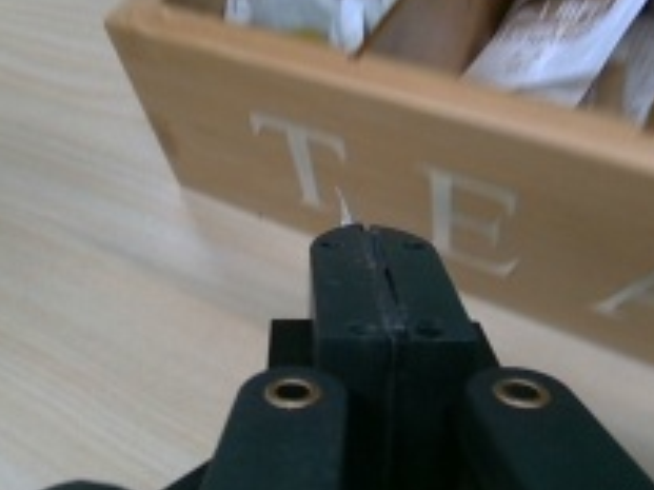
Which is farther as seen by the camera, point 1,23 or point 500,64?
point 1,23

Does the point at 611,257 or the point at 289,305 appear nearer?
the point at 611,257

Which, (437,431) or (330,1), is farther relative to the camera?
(330,1)

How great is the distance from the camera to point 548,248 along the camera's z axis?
6.92 inches

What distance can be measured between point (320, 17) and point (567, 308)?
117 millimetres

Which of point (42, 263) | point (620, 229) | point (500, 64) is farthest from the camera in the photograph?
point (42, 263)

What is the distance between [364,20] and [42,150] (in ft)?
0.487

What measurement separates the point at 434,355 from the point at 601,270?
0.106 metres

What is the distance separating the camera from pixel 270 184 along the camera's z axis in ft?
0.729

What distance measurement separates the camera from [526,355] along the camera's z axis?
0.657 ft

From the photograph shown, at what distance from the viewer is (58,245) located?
249 mm

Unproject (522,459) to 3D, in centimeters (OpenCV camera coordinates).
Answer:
(1.8, 2.0, 6.3)

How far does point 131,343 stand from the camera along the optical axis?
220 millimetres

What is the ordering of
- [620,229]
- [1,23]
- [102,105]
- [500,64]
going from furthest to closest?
[1,23]
[102,105]
[500,64]
[620,229]

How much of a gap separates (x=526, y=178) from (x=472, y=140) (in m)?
0.015

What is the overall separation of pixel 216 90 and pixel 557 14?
0.357 ft

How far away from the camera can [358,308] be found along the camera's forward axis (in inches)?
3.51

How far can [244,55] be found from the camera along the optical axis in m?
0.180

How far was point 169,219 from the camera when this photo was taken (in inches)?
9.83

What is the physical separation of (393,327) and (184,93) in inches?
5.68

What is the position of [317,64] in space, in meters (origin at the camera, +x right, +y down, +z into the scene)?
(-0.002, -0.045, 0.172)

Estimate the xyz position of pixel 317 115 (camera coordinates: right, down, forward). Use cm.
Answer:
(-0.3, -3.4, 18.2)

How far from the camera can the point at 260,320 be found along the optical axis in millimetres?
219
